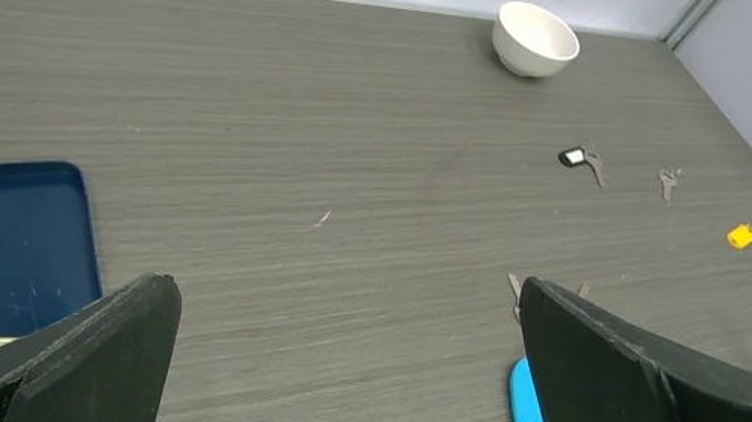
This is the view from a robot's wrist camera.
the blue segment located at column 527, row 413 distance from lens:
18 inches
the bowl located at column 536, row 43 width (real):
4 inches
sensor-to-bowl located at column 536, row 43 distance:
30 inches
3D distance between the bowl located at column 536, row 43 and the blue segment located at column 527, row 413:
20 inches
